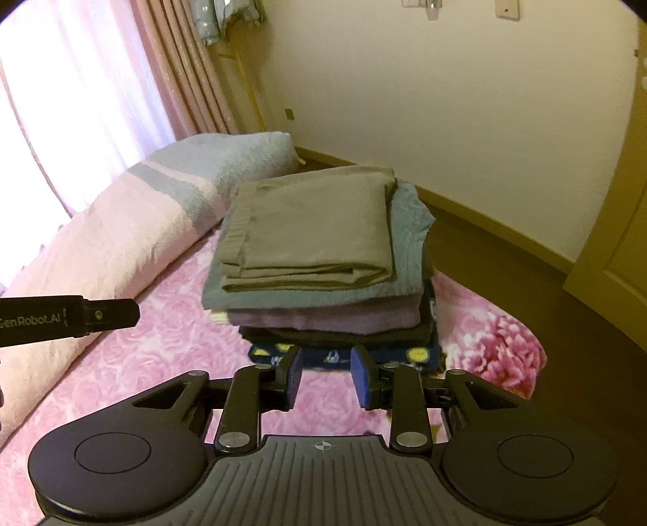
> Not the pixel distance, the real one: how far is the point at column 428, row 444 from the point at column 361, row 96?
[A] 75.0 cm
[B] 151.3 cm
B
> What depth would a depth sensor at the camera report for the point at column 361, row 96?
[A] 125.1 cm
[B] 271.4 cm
A
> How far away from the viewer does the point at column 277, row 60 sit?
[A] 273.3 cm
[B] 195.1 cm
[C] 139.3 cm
C
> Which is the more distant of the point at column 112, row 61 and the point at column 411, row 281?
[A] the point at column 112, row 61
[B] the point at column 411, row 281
A
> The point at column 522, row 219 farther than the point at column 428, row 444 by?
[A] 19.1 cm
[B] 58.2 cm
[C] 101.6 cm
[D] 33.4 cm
C
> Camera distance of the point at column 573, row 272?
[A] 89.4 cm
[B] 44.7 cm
A
